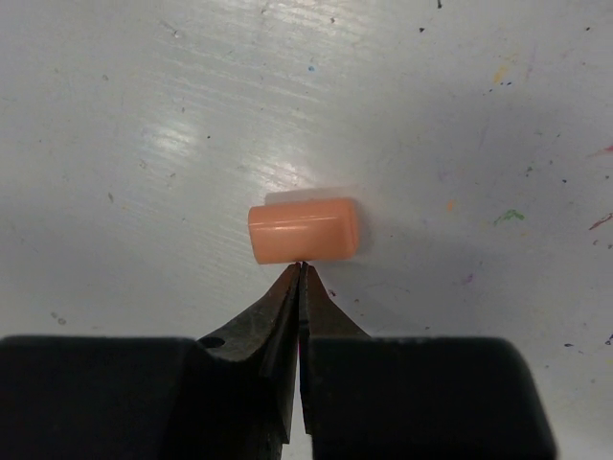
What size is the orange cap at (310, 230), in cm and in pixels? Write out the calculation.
True span ≈ 4.2 cm
Endpoints: (250, 235), (358, 227)
Apparent span = sqrt((358 - 250)^2 + (235 - 227)^2) = 108 px
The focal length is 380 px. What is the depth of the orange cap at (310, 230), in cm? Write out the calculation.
Distance from the camera = focal length * true span / apparent span = 380 * 4.2 / 108 = 14.8 cm
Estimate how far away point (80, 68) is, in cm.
15.1
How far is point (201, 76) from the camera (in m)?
0.14
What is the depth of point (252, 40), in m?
0.14
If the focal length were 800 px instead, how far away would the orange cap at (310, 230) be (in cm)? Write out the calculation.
Distance from the camera = focal length * true span / apparent span = 800 * 4.2 / 108 = 31.1 cm
